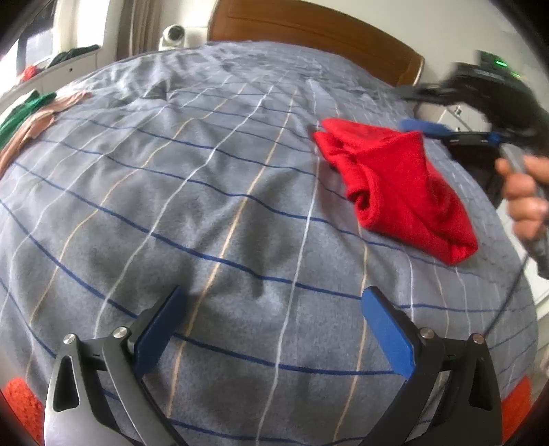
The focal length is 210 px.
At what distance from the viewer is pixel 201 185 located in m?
0.147

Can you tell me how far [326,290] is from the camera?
121mm

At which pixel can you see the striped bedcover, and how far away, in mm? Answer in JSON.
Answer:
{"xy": [192, 191], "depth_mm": 141}

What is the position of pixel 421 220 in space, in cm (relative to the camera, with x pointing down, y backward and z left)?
(-0.7, -17.4, -14.7)

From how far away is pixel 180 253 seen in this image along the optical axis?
11.0 cm

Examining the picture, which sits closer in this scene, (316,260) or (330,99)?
(316,260)

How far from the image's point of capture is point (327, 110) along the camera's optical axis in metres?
0.371

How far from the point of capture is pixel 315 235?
0.146 m

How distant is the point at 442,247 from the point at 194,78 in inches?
19.63

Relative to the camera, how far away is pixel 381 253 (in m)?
0.153

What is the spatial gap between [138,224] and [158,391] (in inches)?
3.79

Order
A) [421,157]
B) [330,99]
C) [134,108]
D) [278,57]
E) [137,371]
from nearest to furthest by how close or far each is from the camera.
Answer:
1. [137,371]
2. [421,157]
3. [134,108]
4. [330,99]
5. [278,57]

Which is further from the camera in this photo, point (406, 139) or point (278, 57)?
point (278, 57)

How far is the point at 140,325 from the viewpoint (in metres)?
0.065

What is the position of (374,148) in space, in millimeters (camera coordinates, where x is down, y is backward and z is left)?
(-77, -180, -99)

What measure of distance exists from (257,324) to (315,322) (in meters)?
0.032

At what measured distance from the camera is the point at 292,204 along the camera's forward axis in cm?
15.9

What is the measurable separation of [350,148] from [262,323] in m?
0.209

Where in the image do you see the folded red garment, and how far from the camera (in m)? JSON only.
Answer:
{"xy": [394, 185], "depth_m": 0.177}
